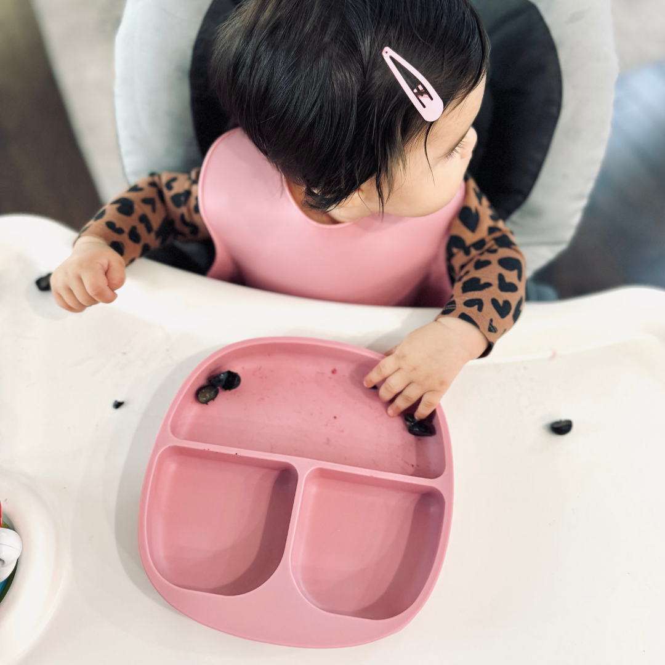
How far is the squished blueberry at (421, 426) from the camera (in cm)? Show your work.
Endpoints: (403, 419), (435, 431)
Real size: about 3.3 cm
Size in pixels = sqrt((435 - 403)^2 + (431 - 419)^2) = 34 px
Focal length: about 520 px
Distance = focal length * real size / size in pixels = 520 * 3.3 / 34 = 50.5 cm
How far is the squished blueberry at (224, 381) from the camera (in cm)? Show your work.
Endpoints: (209, 384), (239, 375)
Real size: about 3.1 cm
Size in pixels = sqrt((239 - 209)^2 + (384 - 375)^2) = 31 px
Distance = focal length * real size / size in pixels = 520 * 3.1 / 31 = 52.0 cm
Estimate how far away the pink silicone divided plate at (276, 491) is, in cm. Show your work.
Endpoints: (142, 491), (454, 491)
Real size: about 27.8 cm
Size in pixels = 454 - 142 = 312 px
Distance = focal length * real size / size in pixels = 520 * 27.8 / 312 = 46.3 cm
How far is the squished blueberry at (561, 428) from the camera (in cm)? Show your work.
Endpoints: (549, 427), (572, 427)
Real size: about 2.3 cm
Size in pixels = 572 - 549 = 23 px
Distance = focal length * real size / size in pixels = 520 * 2.3 / 23 = 52.0 cm
